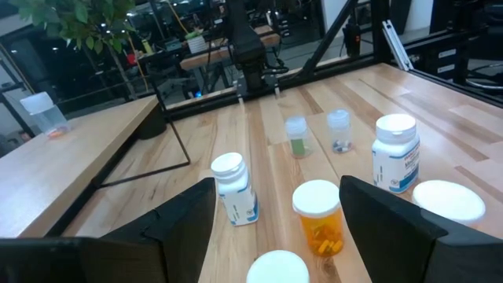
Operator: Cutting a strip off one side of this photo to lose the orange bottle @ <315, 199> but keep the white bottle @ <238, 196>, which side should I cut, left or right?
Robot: right
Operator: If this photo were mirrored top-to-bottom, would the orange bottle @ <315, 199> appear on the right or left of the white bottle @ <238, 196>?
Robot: right
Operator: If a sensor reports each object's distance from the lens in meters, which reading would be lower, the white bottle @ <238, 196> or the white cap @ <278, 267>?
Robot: the white cap
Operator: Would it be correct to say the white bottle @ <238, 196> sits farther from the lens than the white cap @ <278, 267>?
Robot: yes
